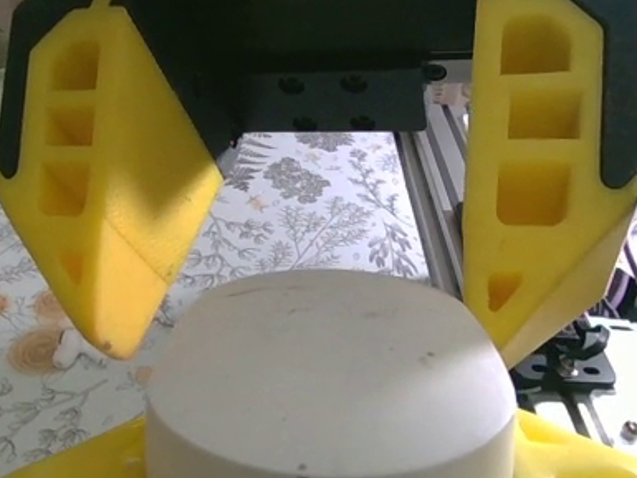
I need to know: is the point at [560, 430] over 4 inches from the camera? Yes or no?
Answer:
No
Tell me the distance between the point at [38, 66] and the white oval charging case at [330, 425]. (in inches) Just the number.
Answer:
4
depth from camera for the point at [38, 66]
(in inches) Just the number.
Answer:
5
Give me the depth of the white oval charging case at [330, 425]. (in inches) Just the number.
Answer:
2
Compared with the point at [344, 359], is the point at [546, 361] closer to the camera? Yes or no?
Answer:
No
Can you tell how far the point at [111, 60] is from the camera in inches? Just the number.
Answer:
5
